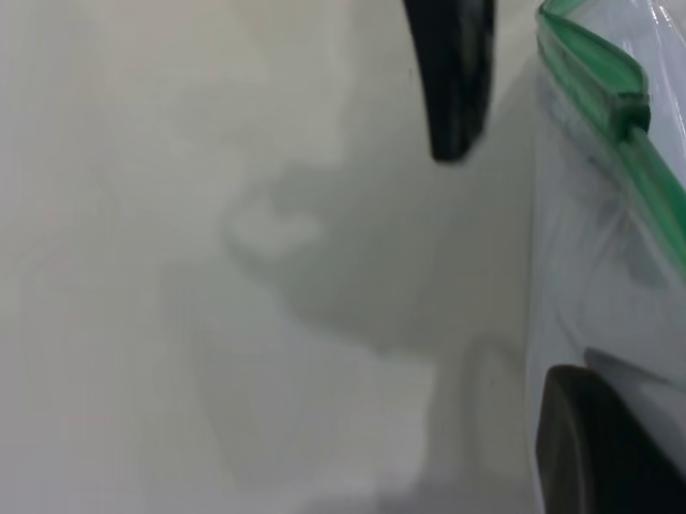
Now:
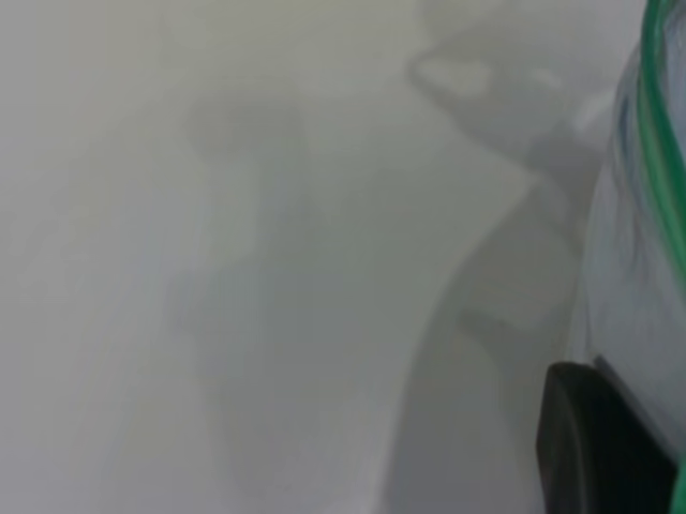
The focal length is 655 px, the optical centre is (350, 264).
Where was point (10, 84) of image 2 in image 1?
out of view
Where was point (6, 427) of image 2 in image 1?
out of view
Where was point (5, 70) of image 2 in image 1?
out of view
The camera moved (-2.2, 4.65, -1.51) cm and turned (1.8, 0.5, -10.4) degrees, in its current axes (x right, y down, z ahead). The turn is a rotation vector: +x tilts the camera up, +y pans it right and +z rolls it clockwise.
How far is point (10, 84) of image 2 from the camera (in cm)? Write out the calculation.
Same point in image 1: out of view, so can't triangulate
Estimated depth ≈ 32.8 cm
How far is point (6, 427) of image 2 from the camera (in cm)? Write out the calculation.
Same point in image 1: out of view, so can't triangulate
Estimated depth ≈ 26.1 cm
